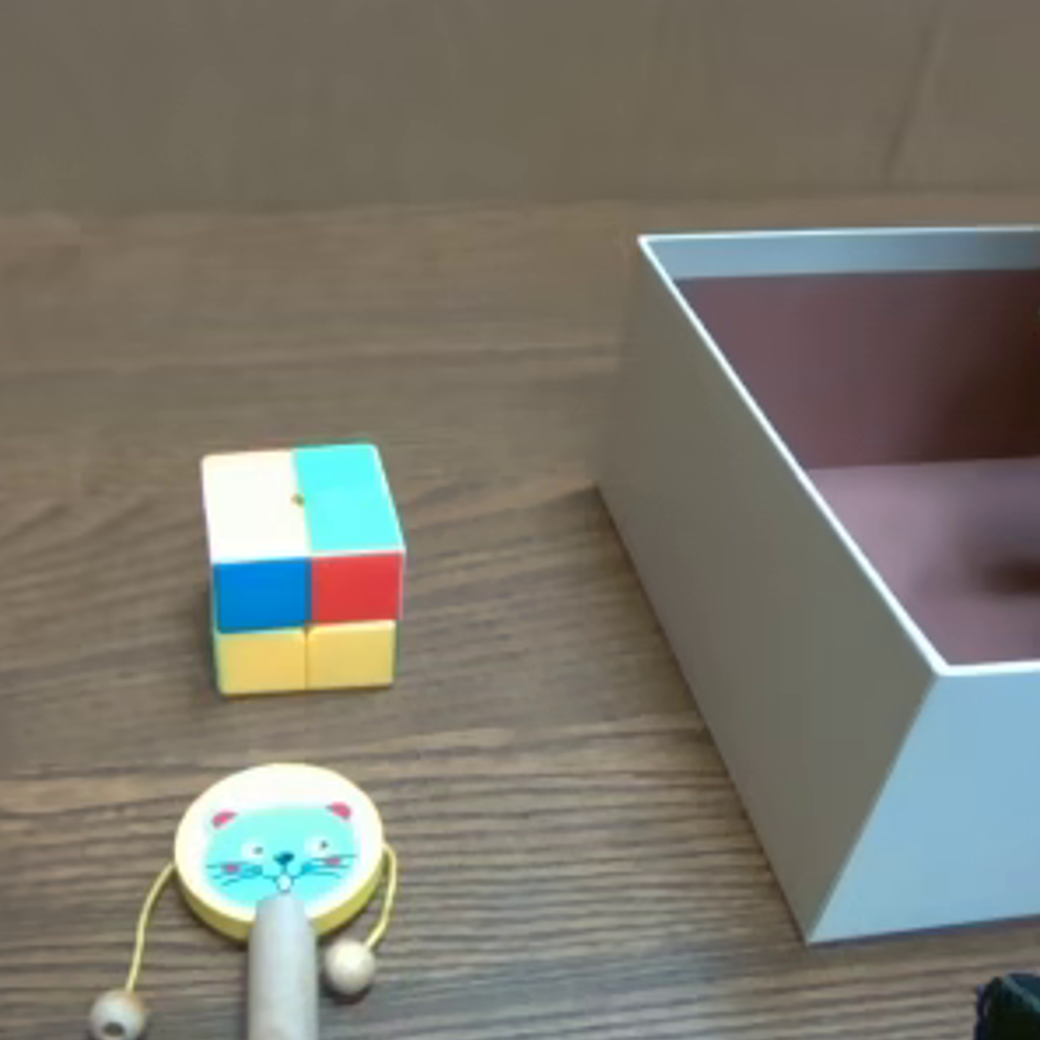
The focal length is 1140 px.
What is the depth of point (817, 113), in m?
0.587
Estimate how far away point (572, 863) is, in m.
0.282
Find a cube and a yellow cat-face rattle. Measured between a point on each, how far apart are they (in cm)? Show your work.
Cube: at (302, 523), depth: about 29.8 cm
Yellow cat-face rattle: at (281, 866), depth: about 26.6 cm
Gap across the image: about 8.3 cm
Depth gap = 29.8 - 26.6 = 3.2 cm
Total distance = sqrt(gap across the image^2 + depth gap^2) = sqrt(8.3^2 + 3.2^2) = 8.9 cm
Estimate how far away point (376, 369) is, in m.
0.458
